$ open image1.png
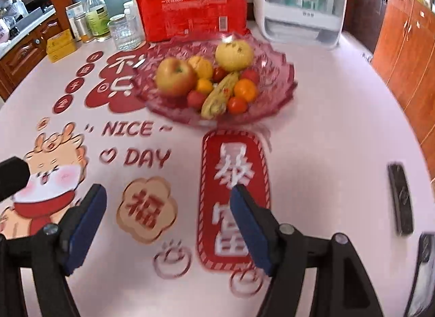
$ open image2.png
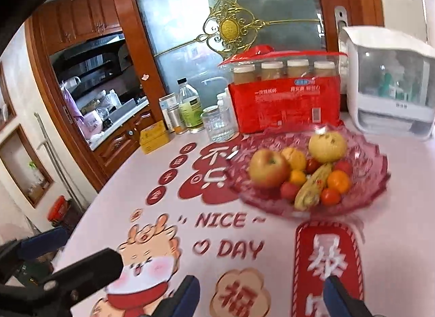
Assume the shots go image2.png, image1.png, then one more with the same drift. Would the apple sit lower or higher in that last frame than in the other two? higher
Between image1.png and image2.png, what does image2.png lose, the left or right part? right
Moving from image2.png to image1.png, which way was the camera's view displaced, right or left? right
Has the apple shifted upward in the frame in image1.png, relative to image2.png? yes
